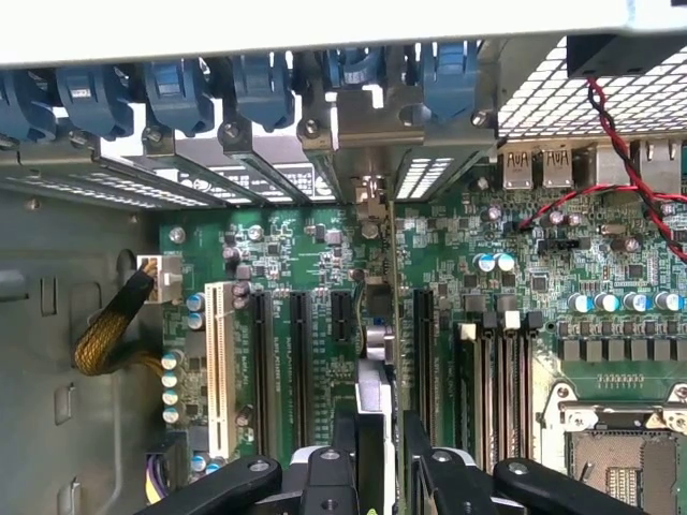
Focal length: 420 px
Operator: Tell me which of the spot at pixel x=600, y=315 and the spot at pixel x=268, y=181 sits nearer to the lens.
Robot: It's the spot at pixel x=268, y=181.
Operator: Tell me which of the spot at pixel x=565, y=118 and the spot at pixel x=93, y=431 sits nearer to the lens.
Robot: It's the spot at pixel x=565, y=118.
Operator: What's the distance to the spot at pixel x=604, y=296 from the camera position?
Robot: It's 19.9 cm away.
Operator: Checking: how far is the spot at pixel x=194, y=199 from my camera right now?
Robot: The camera is 18.7 cm from the spot at pixel x=194, y=199.
